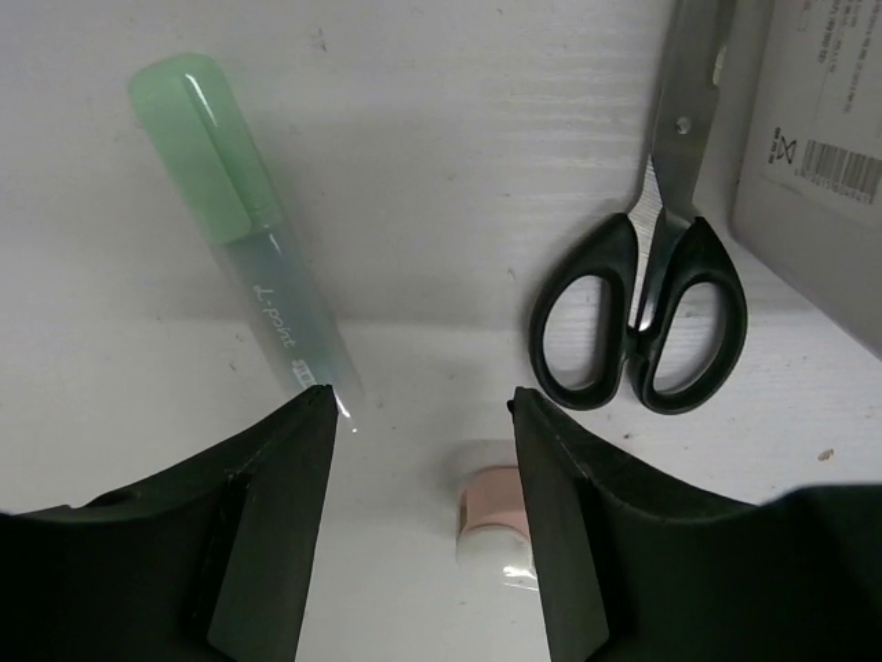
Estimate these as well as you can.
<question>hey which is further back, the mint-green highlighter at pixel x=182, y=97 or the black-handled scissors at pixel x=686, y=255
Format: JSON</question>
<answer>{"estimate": "black-handled scissors"}</answer>
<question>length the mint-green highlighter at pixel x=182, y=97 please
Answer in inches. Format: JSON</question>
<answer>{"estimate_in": 4.6}</answer>
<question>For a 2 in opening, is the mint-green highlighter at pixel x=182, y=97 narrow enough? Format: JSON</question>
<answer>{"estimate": true}</answer>
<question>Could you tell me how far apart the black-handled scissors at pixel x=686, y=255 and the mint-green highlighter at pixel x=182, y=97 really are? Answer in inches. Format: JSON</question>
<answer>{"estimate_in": 5.4}</answer>
